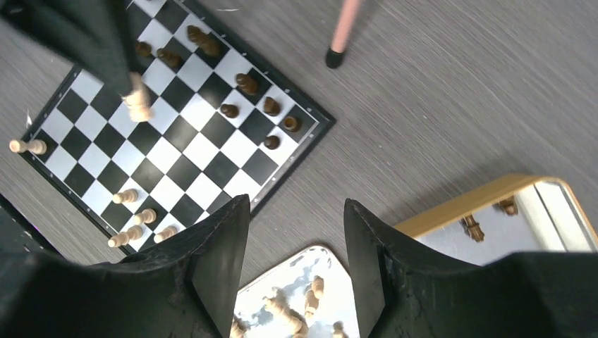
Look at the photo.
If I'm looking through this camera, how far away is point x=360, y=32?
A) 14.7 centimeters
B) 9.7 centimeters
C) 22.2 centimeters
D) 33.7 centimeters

D

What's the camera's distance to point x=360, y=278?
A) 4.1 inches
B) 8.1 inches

A

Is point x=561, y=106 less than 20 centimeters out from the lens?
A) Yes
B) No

B

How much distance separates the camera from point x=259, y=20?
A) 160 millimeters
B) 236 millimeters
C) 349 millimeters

C

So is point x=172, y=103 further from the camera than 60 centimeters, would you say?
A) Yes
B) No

B

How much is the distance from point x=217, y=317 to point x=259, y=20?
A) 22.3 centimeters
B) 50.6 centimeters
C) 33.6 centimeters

C

